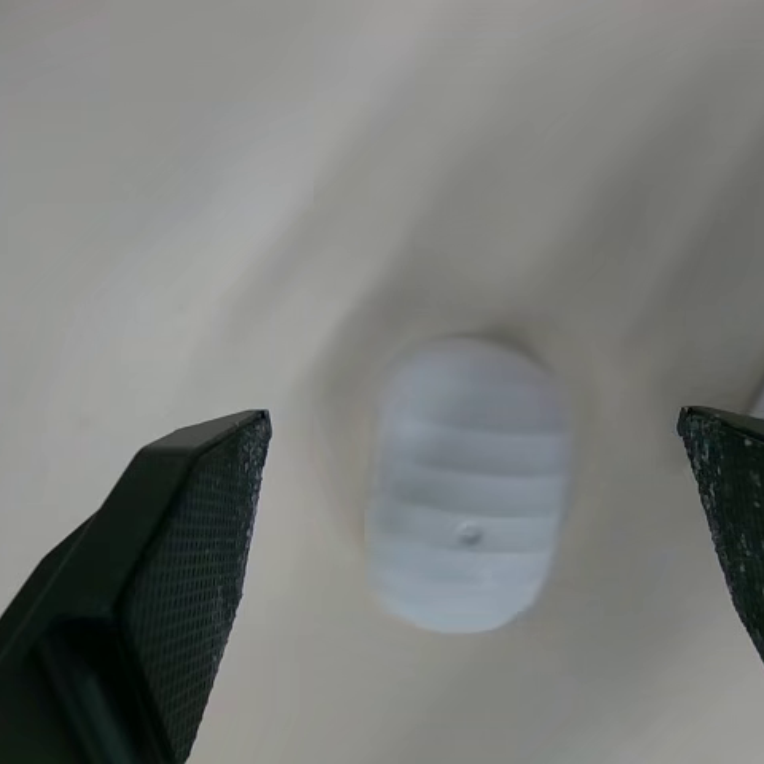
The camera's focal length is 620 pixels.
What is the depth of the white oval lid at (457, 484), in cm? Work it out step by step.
Physical size ≈ 4.1 cm
Opposite edges: (372, 473), (565, 499)
Size in pixels = √((565 - 372)² + (499 - 473)²) = 195 px
Depth = focal length · physical size / size in pixels = 620 · 4.1 / 195 = 13.0 cm
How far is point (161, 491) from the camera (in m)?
0.067
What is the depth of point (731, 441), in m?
0.087
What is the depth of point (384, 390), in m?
0.136
